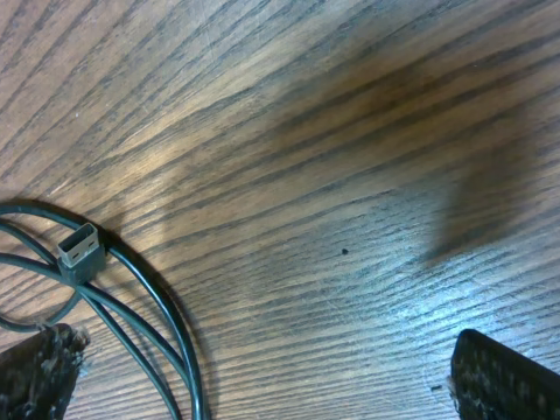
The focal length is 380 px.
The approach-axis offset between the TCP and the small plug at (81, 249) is 0.038 meters.
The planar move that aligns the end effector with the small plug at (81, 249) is 0.064 meters left and 0.006 meters up.
